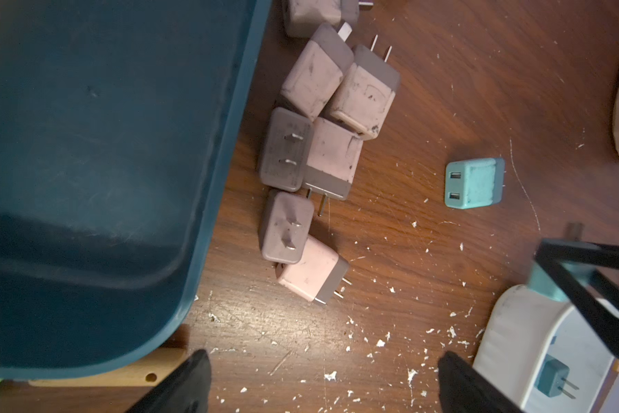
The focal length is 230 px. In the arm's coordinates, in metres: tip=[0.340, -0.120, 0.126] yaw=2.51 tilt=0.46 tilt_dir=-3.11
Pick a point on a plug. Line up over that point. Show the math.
Plug: at (290, 210)
Spot straight below the gripper: (280, 268)
Error right in the image ≈ 0.003 m
Error up in the image ≈ 0.045 m
Image right, in the arm's axes = (cos(yaw), sin(yaw)) = (cos(2.51), sin(2.51)) = (-0.807, 0.590)
Image up, in the arm's axes = (-sin(yaw), cos(yaw)) = (-0.590, -0.807)
Move = error right × image right + error up × image up = 0.003 × (-0.807, 0.590) + 0.045 × (-0.590, -0.807) = (-0.029, -0.035) m
Goal = tip + move = (0.340, -0.120) + (-0.029, -0.035) = (0.311, -0.155) m
Length of the move = √((-0.029)² + (-0.035)²) = 0.045 m
Already lined up (within 0.02 m)? 0.045 ≥ 0.02, so no
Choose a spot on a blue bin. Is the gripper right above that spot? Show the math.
Blue bin: at (120, 81)
Spot straight below the gripper: (280, 268)
Error right in the image ≈ -0.087 m
Error up in the image ≈ 0.117 m
Image right, in the arm's axes = (cos(yaw), sin(yaw)) = (cos(2.51), sin(2.51)) = (-0.807, 0.590)
Image up, in the arm's axes = (-sin(yaw), cos(yaw)) = (-0.590, -0.807)
Move = error right × image right + error up × image up = -0.087 × (-0.807, 0.590) + 0.117 × (-0.590, -0.807) = (0.001, -0.146) m
Goal = tip + move = (0.340, -0.120) + (0.001, -0.146) = (0.341, -0.266) m
Length of the move = √(0.001² + (-0.146)²) = 0.146 m
Lined up (within 0.02 m)? 0.146 ≥ 0.02, so no
